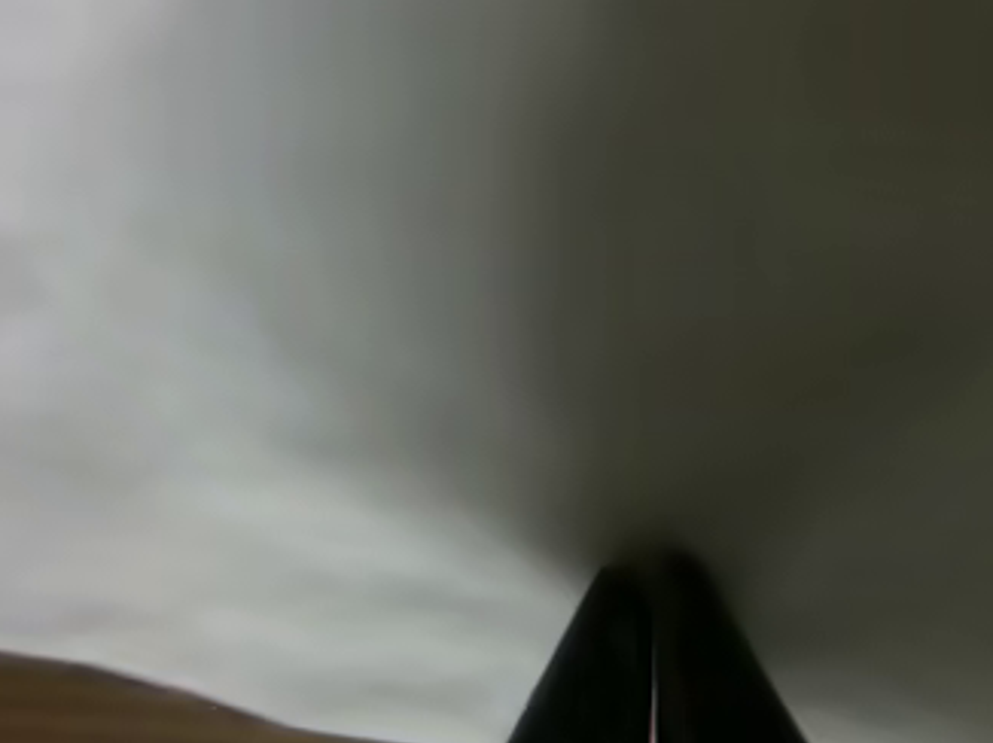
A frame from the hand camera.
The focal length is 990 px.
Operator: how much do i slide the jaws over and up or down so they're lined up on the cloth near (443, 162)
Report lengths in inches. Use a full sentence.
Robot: Before approaching the cloth, the arm must first move 0.7 inches to the left and 1.7 inches up.
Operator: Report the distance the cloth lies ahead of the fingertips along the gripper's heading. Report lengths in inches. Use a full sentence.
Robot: Counting only the direction the gripper points, the cloth is ahead of the jaw tips by 0.4 inches.
